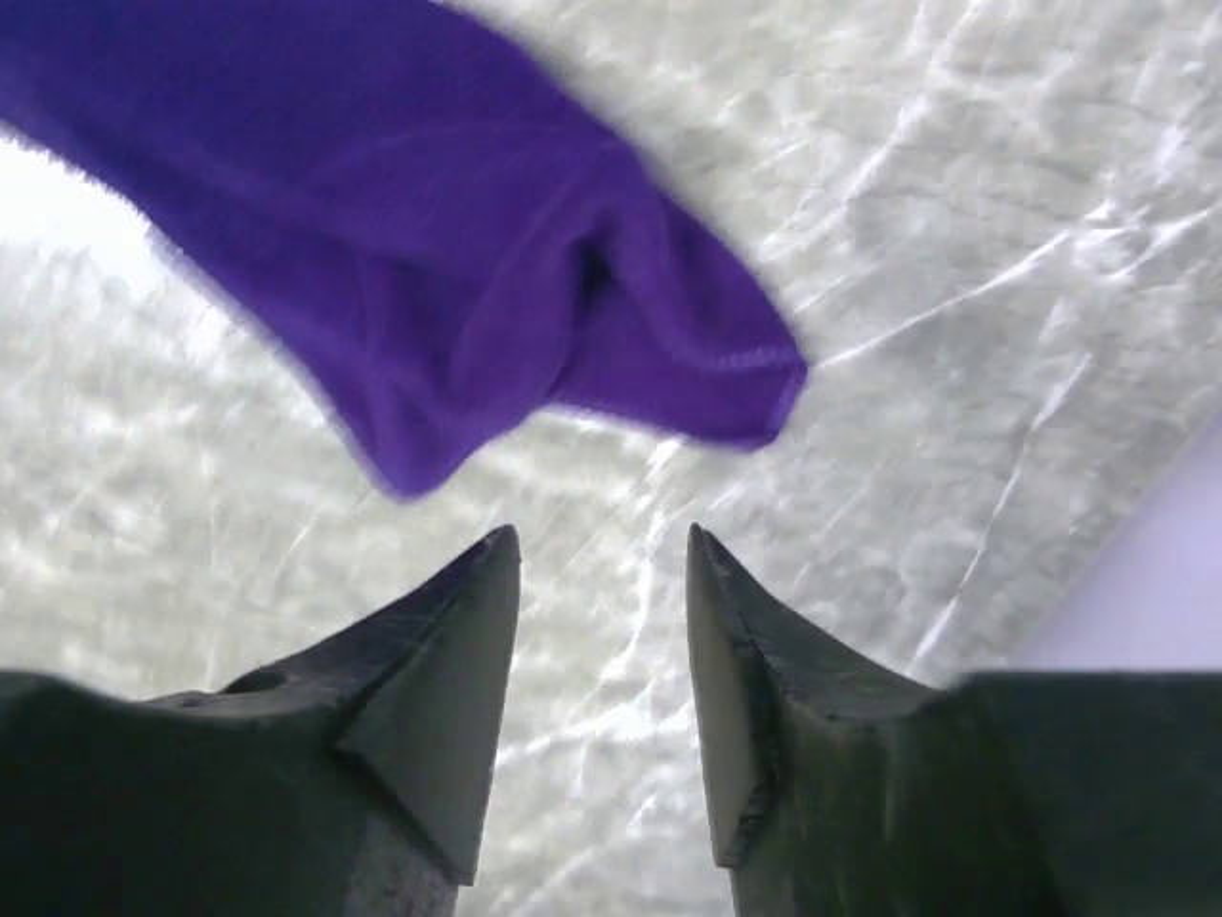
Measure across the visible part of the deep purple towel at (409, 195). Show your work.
True size ≈ 12.5 cm
Opposite edges: (278, 335), (533, 64)
Apparent size = √((533 - 278)² + (335 - 64)²) = 372 px
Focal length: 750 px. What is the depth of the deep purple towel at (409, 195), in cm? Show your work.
Depth = focal length × true size / apparent size = 750 × 12.5 / 372 = 25.2 cm
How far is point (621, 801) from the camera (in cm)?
35.7
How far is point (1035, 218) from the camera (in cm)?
24.8
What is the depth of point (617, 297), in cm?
25.7
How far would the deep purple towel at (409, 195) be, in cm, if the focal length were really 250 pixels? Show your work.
Depth = focal length × true size / apparent size = 250 × 12.5 / 372 = 8.4 cm
